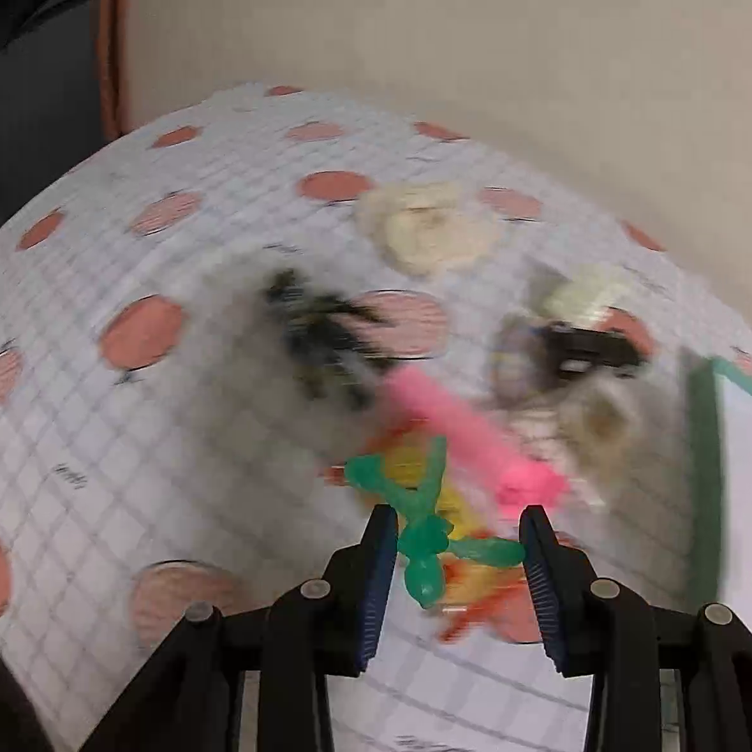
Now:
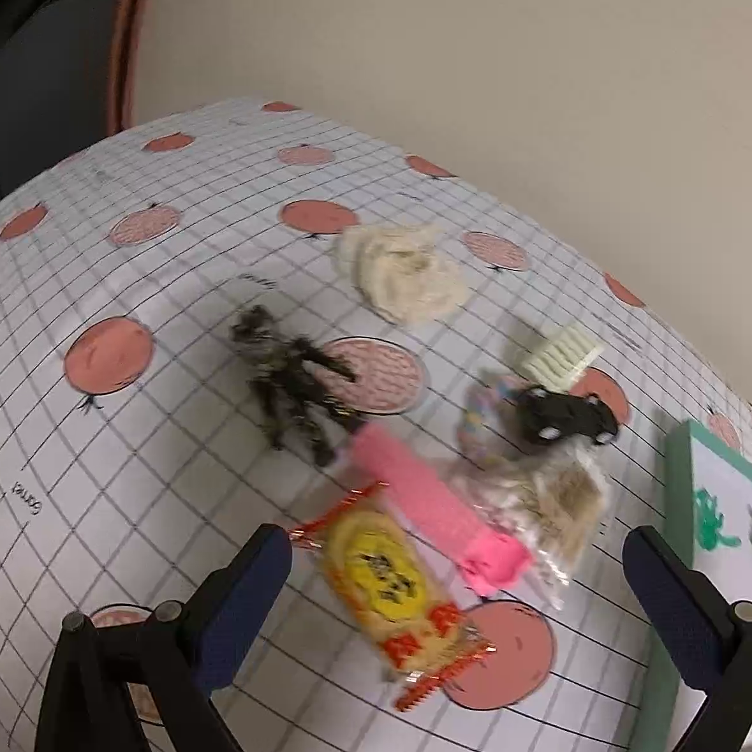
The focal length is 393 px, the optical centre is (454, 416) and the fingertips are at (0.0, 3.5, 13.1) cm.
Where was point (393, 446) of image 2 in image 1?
[426, 386]
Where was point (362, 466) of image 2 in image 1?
[397, 406]
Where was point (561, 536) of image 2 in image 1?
[595, 462]
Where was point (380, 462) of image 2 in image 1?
[414, 402]
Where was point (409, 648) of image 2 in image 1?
[453, 578]
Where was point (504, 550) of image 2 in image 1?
[540, 476]
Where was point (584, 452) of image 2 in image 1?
[612, 384]
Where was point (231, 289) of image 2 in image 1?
[257, 259]
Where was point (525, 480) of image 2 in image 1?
[555, 411]
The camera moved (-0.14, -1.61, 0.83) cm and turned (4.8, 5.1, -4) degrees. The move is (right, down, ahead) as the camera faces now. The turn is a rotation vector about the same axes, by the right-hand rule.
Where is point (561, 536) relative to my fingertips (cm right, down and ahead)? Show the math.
Match in image 1: (595, 462)
Lens distortion: too large to triangulate
Estimated depth ≈ 19.9 cm
Right of the camera ≈ 5.7 cm
Down from the camera ≈ 6.5 cm
From the fingertips = (right, down, depth) - fingertips = (5.7, 6.5, 19.9) - (0.0, 3.5, 13.1) = (5.7, 3.0, 6.8) cm
Would the fingertips close on that exact spot? no
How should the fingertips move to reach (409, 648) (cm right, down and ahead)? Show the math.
Match in image 1: (453, 578)
Lens distortion: too large to triangulate
Estimated depth ≈ 14.5 cm
Right of the camera ≈ -1.9 cm
Down from the camera ≈ 9.8 cm
From the fingertips = (right, down, depth) - fingertips = (-1.9, 9.8, 14.5) - (0.0, 3.5, 13.1) = (-1.9, 6.3, 1.4) cm
Would the fingertips close on that exact spot? no
